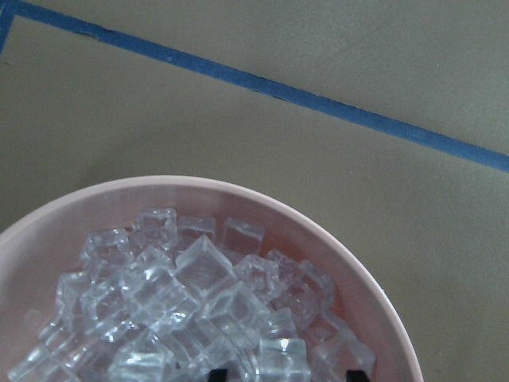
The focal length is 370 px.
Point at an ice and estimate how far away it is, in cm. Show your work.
Pixel: (283, 362)
Opposite edges: (259, 360), (306, 360)
Size in pixels = 306 − 259 = 47 px
Actual size ≈ 2.0 cm
Distance = focal length × actual size ÷ size in pixels = 370 × 2.0 ÷ 47 = 15.7 cm
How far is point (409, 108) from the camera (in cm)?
23.9
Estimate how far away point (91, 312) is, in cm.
18.1
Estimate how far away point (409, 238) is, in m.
0.238
